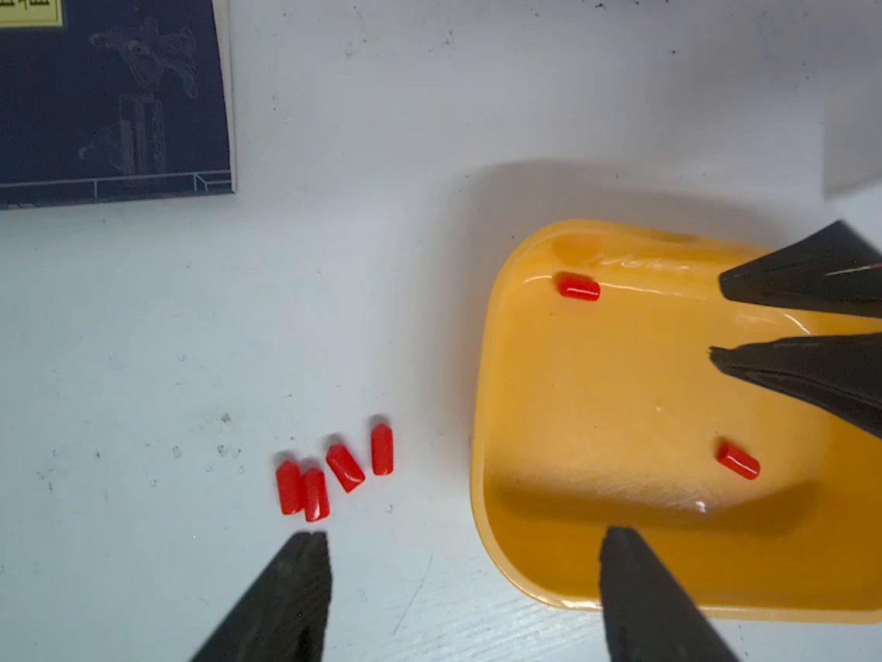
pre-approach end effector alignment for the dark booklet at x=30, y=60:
left: 0.23 m; up: 0.05 m
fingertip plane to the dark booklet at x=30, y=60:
0.22 m
